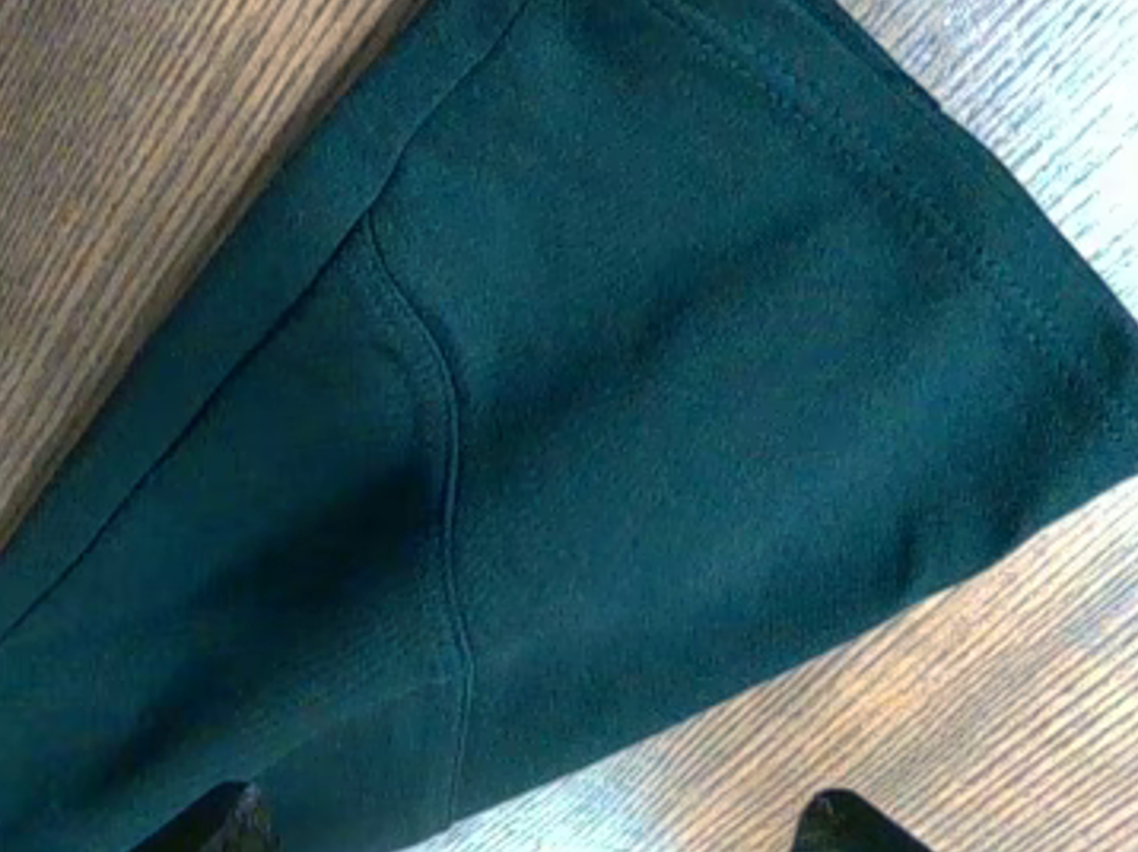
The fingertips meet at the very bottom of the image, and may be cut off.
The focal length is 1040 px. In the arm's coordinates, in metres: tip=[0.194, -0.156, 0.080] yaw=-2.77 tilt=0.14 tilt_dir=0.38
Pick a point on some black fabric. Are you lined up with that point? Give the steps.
Black fabric: at (643, 364)
Going straight down, the gripper lands at: (608, 447)
Offset right in the image: about 0.005 m
Offset up in the image: about 0.015 m
Image right, in the arm's axes = (cos(yaw), sin(yaw)) = (cos(-2.77), sin(-2.77)) = (-0.932, -0.363)
Image up, in the arm's axes = (-sin(yaw), cos(yaw)) = (0.363, -0.932)
Move = offset right * image right + offset up * image up = 0.005 * (-0.932, -0.363) + 0.015 * (0.363, -0.932) = (0.001, -0.016) m
New position = tip + move = (0.194, -0.156) + (0.001, -0.016) = (0.195, -0.172) m
Length of the move = sqrt(0.001^2 + (-0.016)^2) = 0.016 m
Lined up (within 0.02 m)? 0.016 < 0.02, so yes
